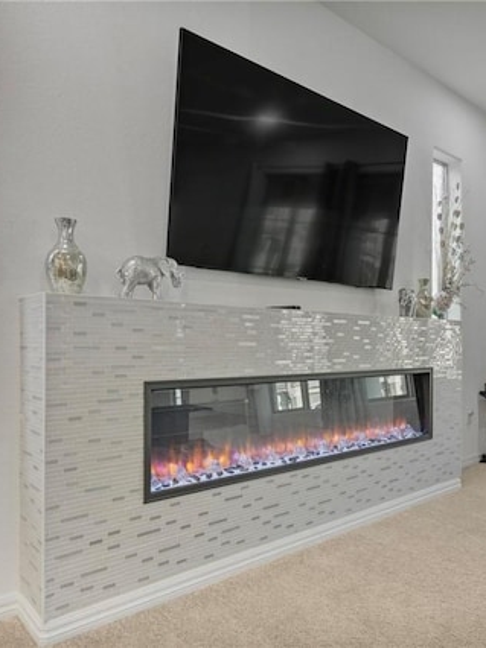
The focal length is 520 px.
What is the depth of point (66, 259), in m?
1.93
